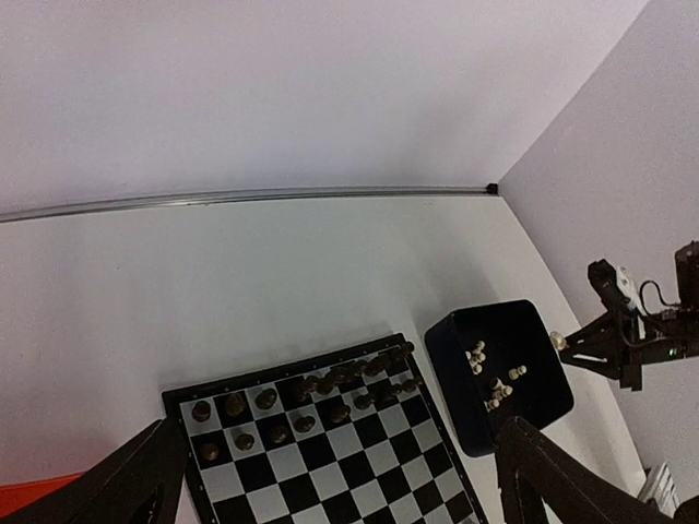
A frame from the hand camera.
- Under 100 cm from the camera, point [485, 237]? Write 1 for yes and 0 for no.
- 1
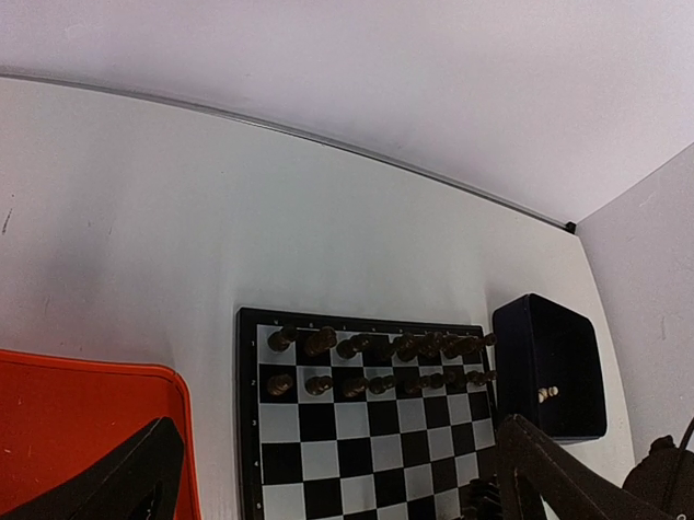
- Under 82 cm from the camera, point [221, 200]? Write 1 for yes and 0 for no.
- 1
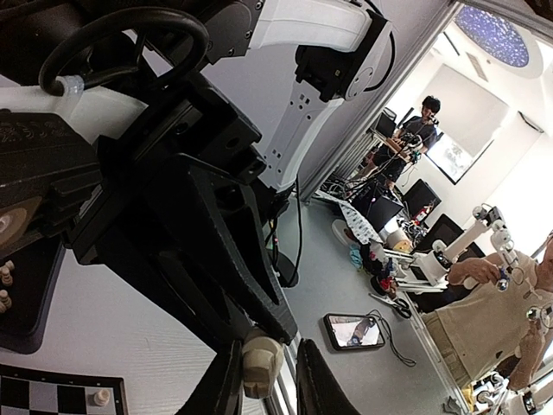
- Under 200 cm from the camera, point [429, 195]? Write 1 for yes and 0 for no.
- 0
